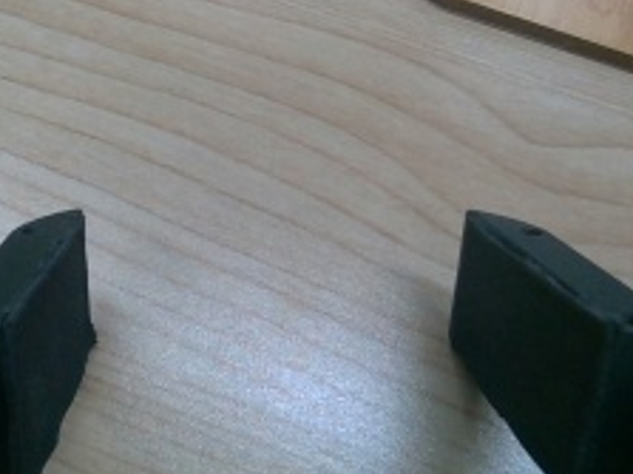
Query: which one closer to camera, the spot at pixel (x=489, y=313) or the spot at pixel (x=376, y=103)?
A. the spot at pixel (x=489, y=313)
B. the spot at pixel (x=376, y=103)
Result: A.
Query: Compare the depth of the spot at pixel (x=131, y=222) and the spot at pixel (x=271, y=29); which is closer to the camera?
A. the spot at pixel (x=131, y=222)
B. the spot at pixel (x=271, y=29)
Result: A.
Query: The spot at pixel (x=166, y=9) is how far from the camera?
A. 88 mm
B. 233 mm
C. 378 mm
D. 143 mm
Result: D.
